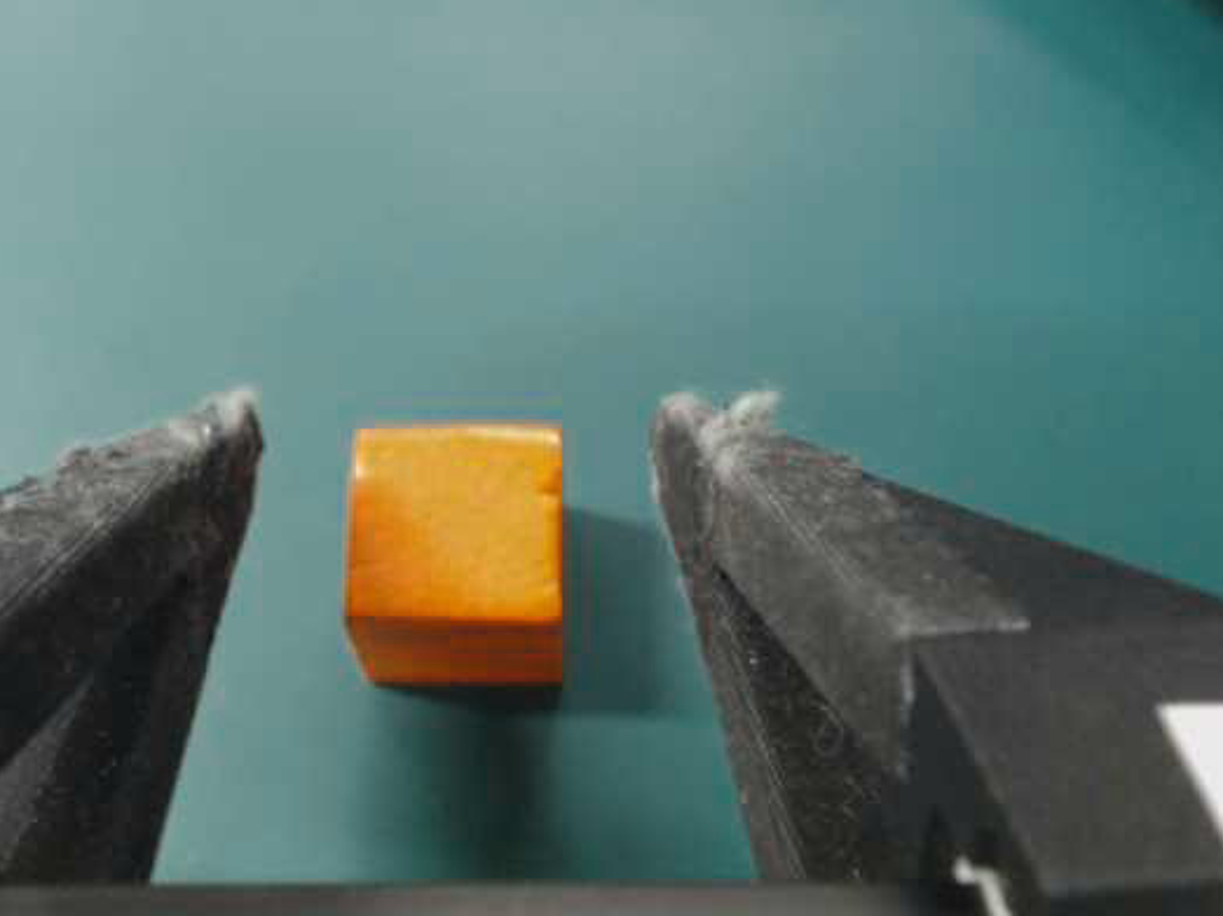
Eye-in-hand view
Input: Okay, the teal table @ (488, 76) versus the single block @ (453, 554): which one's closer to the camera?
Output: the single block
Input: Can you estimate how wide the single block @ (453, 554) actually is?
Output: roughly 2 cm
